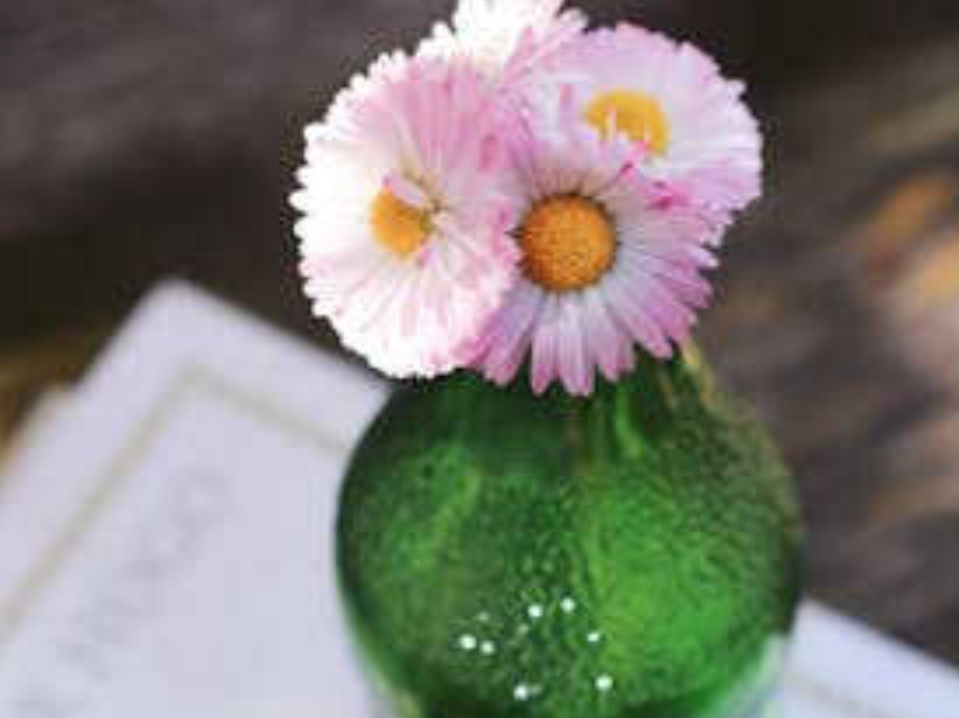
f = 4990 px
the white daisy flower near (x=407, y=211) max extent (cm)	4
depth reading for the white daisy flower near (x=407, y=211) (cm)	59
